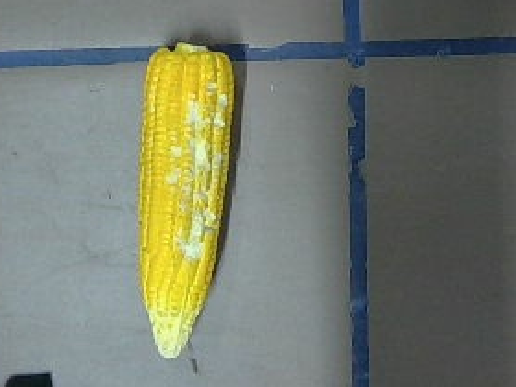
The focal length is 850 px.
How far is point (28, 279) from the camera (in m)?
0.527
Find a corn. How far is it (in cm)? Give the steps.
Pixel: (190, 80)
Edges: (170, 356), (192, 46)
Span in pixels = √((192 − 170)² + (356 − 46)²) = 311 px
True span ≈ 18.0 cm
Distance = focal length × true span / span in pixels = 850 × 18.0 / 311 = 49.2 cm
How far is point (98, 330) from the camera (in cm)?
52.8
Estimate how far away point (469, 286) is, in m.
0.518
